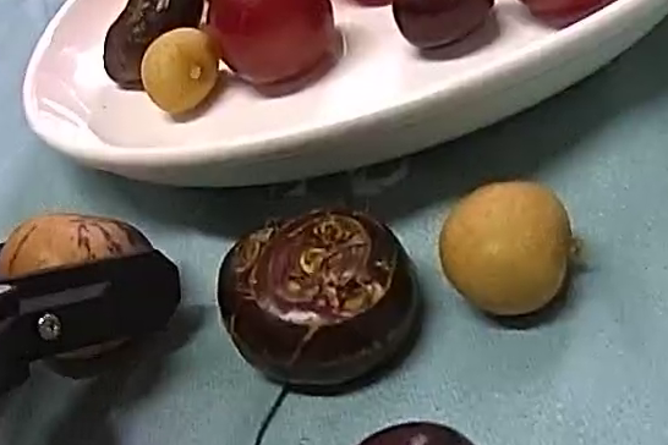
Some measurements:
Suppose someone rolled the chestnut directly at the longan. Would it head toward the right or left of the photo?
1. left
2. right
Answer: 2
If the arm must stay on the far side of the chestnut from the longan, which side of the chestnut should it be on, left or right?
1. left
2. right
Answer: 1
